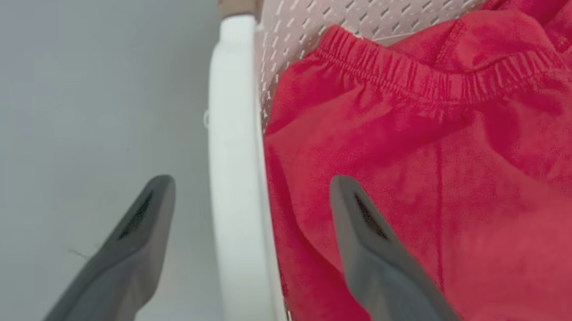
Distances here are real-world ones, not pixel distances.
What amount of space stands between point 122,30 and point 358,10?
4.83 inches

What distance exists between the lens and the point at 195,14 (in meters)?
0.211

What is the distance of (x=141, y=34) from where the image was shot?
205 mm

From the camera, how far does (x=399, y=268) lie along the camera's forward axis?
73 mm

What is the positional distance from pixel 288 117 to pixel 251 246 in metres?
0.118

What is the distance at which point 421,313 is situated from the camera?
6.7cm

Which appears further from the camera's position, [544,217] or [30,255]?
[30,255]

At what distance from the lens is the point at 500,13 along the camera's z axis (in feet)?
0.596

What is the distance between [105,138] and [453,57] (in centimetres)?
17.4

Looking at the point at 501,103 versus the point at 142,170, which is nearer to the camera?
the point at 501,103

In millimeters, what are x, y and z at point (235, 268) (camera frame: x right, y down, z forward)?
(-8, 18, 63)

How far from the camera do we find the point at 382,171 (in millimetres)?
162

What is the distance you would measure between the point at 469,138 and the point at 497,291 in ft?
0.196

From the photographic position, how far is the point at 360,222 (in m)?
0.084

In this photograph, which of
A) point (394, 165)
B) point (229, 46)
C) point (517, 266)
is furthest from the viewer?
point (394, 165)

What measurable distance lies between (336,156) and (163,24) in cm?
12.3

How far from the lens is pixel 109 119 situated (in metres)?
0.200

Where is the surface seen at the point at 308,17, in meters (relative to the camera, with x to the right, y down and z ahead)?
(0.009, -0.059, 0.162)

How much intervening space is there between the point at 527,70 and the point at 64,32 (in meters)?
0.221

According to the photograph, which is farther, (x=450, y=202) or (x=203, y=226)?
(x=203, y=226)

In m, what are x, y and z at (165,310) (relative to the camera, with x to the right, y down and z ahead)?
(-0.065, 0.081, 0.202)

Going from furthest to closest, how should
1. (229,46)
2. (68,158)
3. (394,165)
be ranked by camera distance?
(68,158)
(394,165)
(229,46)

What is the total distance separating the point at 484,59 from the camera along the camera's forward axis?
181mm
